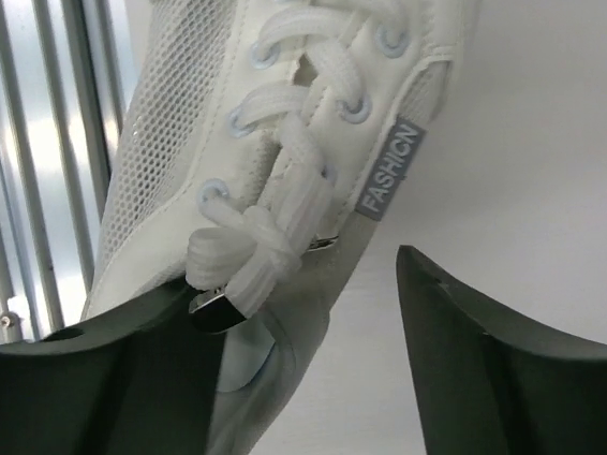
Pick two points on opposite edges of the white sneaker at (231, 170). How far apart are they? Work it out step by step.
Actual size: about 7.5 cm
Endpoints: (120, 145), (387, 205)
Size in pixels = sqrt((387 - 120)^2 + (205 - 145)^2) = 274 px
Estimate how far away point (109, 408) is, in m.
0.06
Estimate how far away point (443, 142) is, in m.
0.29
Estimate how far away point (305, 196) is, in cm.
9.6
